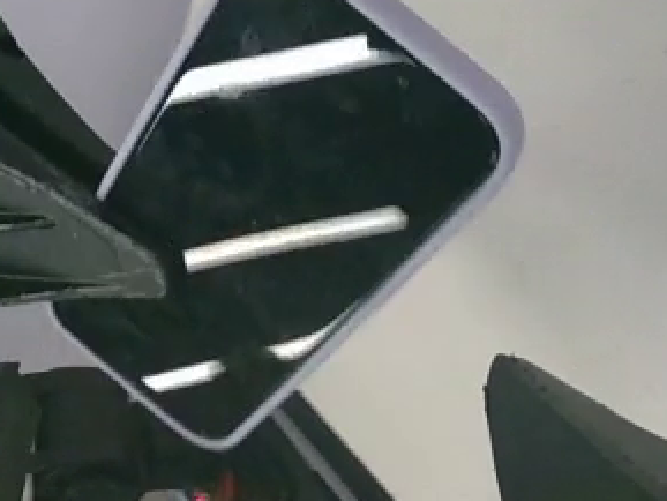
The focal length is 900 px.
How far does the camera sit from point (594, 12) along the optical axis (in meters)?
0.396

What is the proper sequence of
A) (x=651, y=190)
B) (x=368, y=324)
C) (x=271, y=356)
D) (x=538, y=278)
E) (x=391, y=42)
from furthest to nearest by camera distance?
(x=368, y=324) → (x=538, y=278) → (x=651, y=190) → (x=271, y=356) → (x=391, y=42)

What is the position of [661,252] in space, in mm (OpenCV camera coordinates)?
(127, 1, 359)

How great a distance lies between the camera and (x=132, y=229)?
23.8cm

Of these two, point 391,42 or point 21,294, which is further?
point 21,294

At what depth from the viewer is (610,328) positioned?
1.233ft

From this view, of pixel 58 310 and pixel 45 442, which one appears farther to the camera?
pixel 45 442

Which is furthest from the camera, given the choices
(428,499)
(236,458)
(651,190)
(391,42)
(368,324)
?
(236,458)

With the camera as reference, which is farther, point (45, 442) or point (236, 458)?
point (236, 458)

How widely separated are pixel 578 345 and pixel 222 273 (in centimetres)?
20.4

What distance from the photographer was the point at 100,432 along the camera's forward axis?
0.545 m

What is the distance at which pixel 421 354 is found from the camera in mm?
471

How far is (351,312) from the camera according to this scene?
23.2 cm

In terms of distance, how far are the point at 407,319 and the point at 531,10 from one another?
0.167 meters

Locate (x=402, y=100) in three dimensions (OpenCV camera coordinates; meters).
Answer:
(0.015, -0.032, 0.197)

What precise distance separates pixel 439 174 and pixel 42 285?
4.65 inches

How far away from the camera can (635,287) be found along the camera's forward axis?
0.367 metres

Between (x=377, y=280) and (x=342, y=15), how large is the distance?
0.066 metres

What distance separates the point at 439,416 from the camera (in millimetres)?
456

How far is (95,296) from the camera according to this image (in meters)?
0.247

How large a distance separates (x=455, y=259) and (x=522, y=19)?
119 millimetres

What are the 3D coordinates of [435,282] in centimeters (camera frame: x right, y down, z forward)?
(5.1, 1.7, 46.7)

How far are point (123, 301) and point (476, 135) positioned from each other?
0.114m
